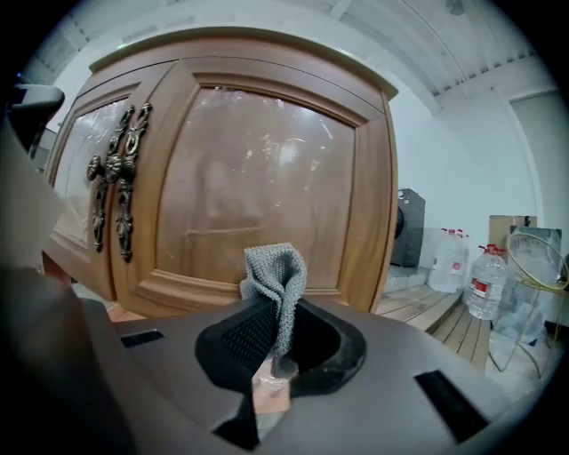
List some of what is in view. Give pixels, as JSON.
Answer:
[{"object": "grey knitted cloth", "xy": [276, 275]}]

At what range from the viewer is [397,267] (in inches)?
44.22

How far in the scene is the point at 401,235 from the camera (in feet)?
3.85

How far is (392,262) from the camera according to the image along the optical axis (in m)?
1.22

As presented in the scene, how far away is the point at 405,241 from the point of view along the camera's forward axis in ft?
3.73

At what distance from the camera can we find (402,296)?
2.100ft
